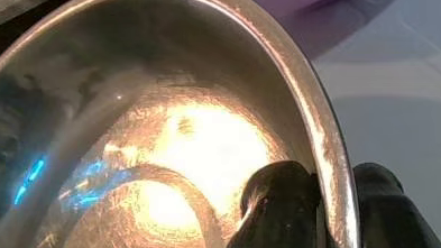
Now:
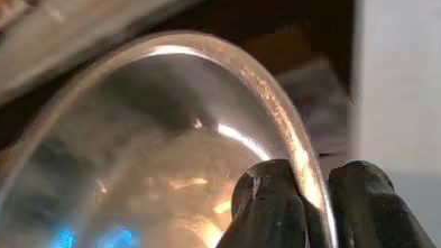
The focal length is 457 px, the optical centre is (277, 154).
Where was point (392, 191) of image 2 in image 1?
on the gripper
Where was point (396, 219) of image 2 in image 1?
on the gripper
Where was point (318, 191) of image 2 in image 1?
moved
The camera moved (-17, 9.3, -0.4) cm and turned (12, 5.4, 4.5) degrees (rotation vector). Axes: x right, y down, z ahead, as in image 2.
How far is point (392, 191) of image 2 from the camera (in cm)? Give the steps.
In image 1: it moves with the camera, so can't triangulate
Depth by eye ≈ 8.1 cm
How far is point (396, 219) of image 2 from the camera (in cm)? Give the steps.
In image 1: it moves with the camera, so can't triangulate
Depth by eye ≈ 7.2 cm
